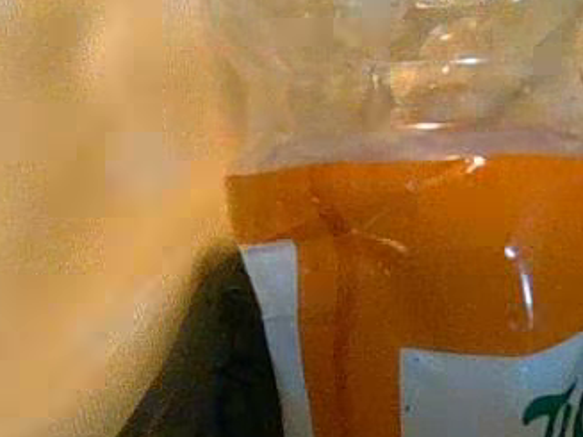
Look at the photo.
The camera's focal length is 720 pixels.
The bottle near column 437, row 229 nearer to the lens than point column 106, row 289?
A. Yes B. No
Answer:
A. Yes
